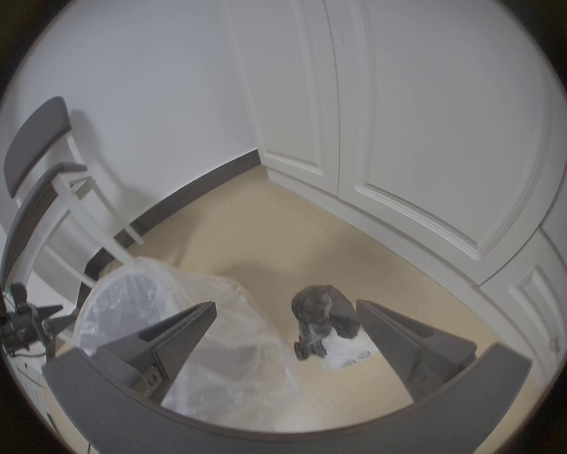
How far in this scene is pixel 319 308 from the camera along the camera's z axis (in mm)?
167

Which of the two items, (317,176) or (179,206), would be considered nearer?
(317,176)

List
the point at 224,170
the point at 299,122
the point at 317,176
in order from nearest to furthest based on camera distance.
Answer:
1. the point at 299,122
2. the point at 317,176
3. the point at 224,170

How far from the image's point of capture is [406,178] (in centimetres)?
21.7

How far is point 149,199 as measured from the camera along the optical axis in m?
0.569

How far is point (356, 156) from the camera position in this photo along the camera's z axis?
27.8 cm

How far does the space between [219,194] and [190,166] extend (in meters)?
0.201

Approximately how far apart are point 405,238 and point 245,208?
525mm

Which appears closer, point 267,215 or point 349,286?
point 349,286

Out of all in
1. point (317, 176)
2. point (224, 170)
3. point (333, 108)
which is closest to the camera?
point (333, 108)

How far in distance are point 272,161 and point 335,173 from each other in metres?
0.287

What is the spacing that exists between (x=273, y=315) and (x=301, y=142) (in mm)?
433

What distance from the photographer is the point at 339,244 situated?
0.397 metres

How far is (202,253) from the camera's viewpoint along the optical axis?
0.461 metres

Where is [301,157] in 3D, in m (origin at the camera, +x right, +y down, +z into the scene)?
(0.054, -0.202, 0.418)

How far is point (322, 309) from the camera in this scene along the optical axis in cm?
16.3

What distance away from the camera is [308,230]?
452mm

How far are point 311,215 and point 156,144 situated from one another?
0.704 m

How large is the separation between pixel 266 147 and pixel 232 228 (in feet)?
1.067

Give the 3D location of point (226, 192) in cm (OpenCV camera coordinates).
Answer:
(-27.4, -17.0, 70.5)

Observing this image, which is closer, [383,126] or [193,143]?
[383,126]

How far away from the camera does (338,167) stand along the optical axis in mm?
333

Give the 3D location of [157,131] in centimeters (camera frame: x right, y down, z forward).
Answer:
(-52.7, -40.1, 45.4)
